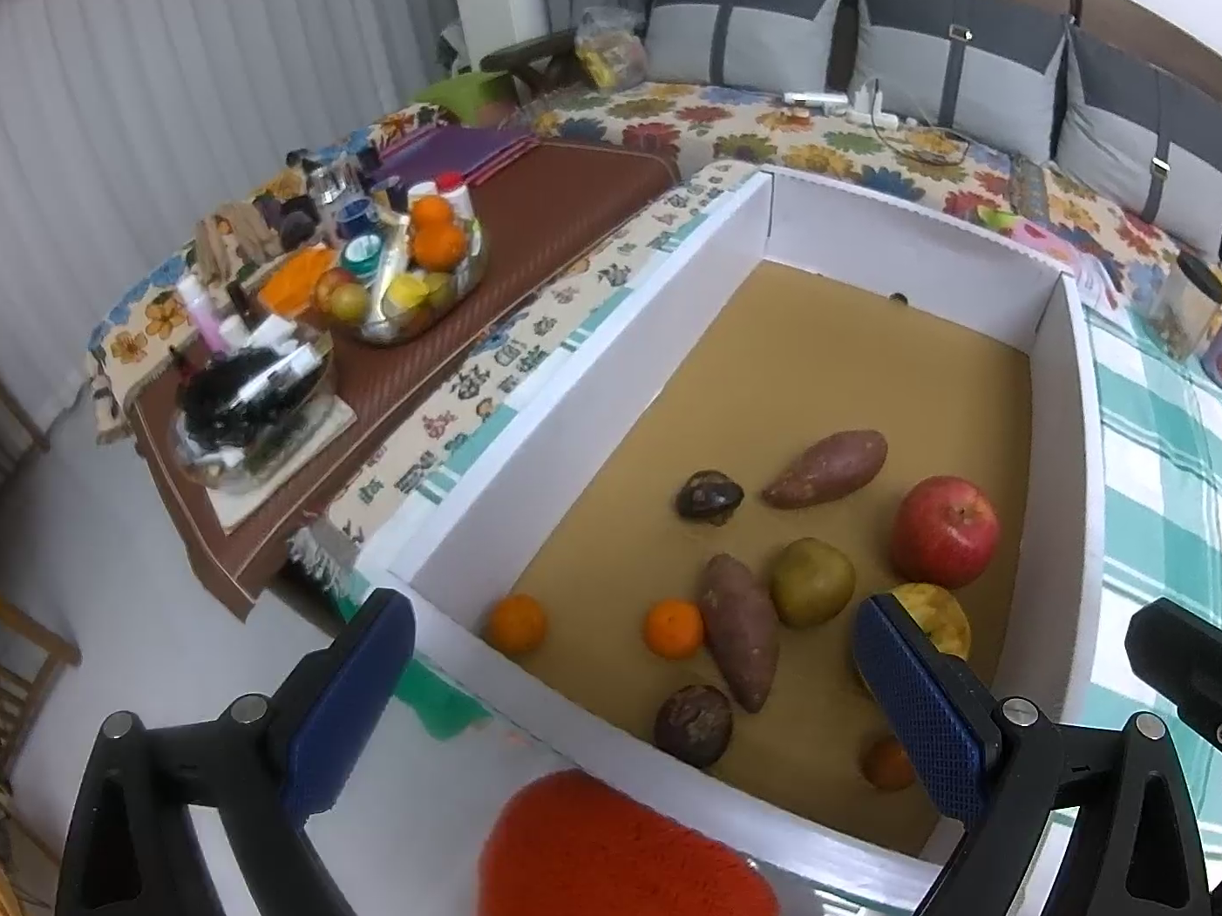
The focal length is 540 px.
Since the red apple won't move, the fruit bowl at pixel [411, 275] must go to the right in the image to meet it.
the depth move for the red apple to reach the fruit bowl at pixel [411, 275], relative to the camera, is farther
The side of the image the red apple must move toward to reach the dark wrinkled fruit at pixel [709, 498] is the left.
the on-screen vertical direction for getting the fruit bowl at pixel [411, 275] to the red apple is down
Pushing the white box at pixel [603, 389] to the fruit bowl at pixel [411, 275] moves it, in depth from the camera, farther
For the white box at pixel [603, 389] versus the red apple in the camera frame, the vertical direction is up.
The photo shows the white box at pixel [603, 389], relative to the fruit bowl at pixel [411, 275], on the right.
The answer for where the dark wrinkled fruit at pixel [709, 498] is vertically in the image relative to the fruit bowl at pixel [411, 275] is down.
